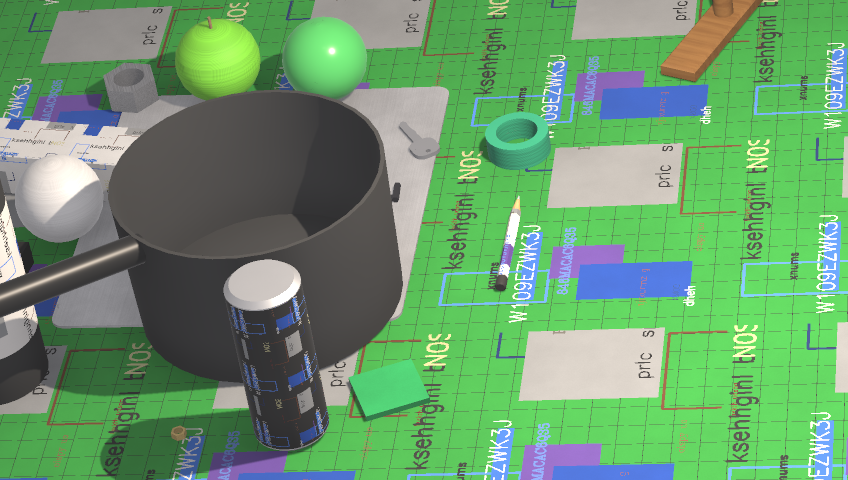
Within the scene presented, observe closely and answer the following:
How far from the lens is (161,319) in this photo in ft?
7.947

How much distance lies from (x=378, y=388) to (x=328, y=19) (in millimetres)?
385

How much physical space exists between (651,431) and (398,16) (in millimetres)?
572

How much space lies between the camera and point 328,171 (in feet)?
8.299

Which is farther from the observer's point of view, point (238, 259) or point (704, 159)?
point (704, 159)

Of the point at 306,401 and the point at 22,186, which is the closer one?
the point at 306,401

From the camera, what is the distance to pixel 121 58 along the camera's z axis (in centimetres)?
277.7

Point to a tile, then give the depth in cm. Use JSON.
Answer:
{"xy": [389, 390], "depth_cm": 239.0}

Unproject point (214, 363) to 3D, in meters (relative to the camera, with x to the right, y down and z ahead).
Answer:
(-0.149, 0.088, 2.418)

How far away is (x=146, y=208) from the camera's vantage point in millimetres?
2501

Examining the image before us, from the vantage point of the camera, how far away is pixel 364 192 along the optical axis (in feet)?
8.245

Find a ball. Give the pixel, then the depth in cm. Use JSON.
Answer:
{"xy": [59, 198], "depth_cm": 254.0}

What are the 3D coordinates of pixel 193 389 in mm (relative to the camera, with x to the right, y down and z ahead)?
(-164, 107, 2428)

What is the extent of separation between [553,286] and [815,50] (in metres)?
0.336

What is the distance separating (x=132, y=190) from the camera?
247.9 cm

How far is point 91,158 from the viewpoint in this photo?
2.601 meters

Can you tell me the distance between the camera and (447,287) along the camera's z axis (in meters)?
2.481

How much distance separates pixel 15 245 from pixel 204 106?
19.2 centimetres
